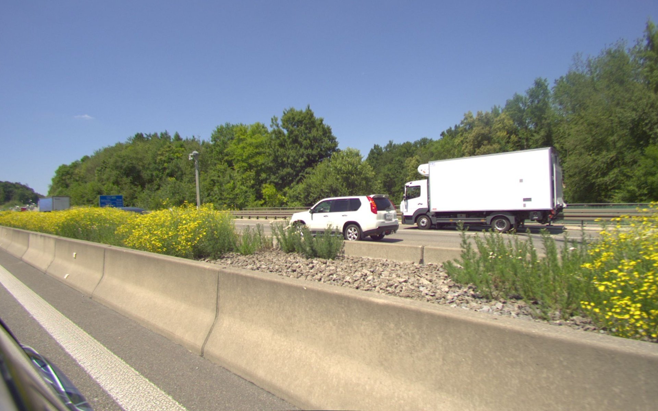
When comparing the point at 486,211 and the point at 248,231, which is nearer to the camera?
the point at 248,231

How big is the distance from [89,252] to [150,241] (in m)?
1.82

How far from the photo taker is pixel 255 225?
626 centimetres

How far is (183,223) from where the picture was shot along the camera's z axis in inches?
213

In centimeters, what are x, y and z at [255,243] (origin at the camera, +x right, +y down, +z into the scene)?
(-111, 61, 554)

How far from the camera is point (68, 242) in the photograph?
725 cm

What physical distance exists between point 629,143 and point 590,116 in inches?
184

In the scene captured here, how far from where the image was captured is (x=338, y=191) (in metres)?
29.5

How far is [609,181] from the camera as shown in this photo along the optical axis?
41.4 feet

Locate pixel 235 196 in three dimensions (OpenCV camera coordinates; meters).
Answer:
(-12.74, -1.15, 49.54)

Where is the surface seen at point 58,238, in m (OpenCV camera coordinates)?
(-6.31, 0.79, 8.14)

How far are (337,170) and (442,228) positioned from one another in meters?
19.4

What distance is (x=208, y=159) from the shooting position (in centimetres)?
7268

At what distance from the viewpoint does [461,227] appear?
3.43 meters

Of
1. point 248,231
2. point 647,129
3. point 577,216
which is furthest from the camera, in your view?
point 647,129

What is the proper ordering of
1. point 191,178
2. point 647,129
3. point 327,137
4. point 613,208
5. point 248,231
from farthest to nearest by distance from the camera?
point 191,178 > point 327,137 > point 647,129 > point 613,208 > point 248,231

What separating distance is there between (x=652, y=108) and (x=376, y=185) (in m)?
23.1

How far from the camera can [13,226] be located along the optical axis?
13348mm

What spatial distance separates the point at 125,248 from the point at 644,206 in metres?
20.6

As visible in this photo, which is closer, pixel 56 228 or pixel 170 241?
pixel 170 241

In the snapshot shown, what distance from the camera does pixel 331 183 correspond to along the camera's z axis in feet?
95.2

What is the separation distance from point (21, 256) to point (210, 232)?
899 centimetres

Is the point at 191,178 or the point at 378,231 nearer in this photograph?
the point at 378,231
